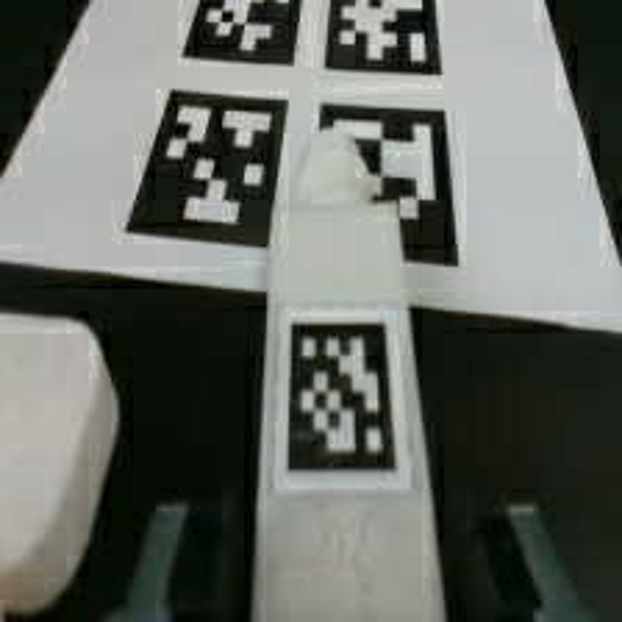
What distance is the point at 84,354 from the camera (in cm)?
10.1

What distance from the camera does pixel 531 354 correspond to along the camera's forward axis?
4.88 inches

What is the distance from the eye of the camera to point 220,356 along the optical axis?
12.5cm

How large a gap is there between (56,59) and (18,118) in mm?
25

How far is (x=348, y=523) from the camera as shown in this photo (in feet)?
0.244

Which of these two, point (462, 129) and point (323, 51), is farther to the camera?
point (323, 51)

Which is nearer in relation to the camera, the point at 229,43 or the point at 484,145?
the point at 484,145

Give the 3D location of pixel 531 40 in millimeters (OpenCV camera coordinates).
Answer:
(93, -64, 190)

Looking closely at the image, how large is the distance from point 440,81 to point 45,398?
0.151m

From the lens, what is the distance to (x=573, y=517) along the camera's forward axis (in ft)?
0.344

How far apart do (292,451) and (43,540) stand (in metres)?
0.050

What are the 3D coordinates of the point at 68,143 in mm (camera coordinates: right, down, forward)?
(-93, -34, 165)

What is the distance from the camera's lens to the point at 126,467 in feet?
0.366

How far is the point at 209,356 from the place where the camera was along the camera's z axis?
4.93 inches

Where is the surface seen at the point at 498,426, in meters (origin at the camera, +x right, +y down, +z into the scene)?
(0.048, 0.018, 0.115)

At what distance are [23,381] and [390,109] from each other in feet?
0.428

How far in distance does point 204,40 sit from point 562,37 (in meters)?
0.156

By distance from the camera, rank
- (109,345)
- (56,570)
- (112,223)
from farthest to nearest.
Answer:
(112,223) → (109,345) → (56,570)

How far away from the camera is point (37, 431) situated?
93 millimetres

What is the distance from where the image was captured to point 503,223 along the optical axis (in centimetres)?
14.5

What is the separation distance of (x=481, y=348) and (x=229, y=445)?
7.2 cm

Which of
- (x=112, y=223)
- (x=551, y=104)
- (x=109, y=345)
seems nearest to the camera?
(x=109, y=345)

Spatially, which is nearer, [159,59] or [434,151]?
[434,151]
